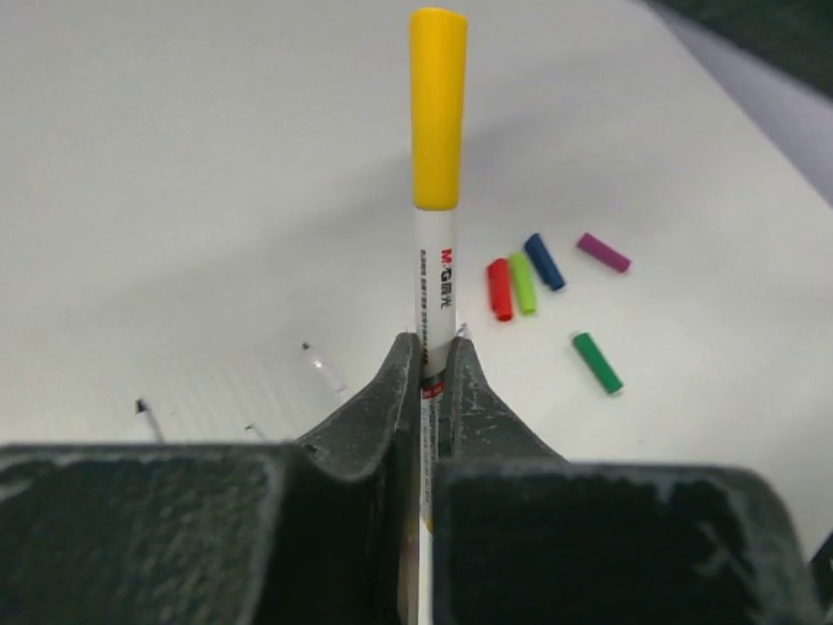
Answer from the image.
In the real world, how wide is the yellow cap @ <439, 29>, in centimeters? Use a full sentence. The breadth of the yellow cap @ <439, 29> is about 1.1 centimeters.
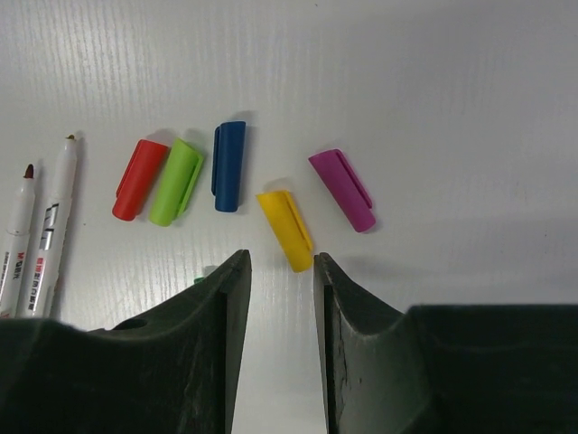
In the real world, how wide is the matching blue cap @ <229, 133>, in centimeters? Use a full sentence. The breadth of the matching blue cap @ <229, 133> is about 1.3 centimeters.
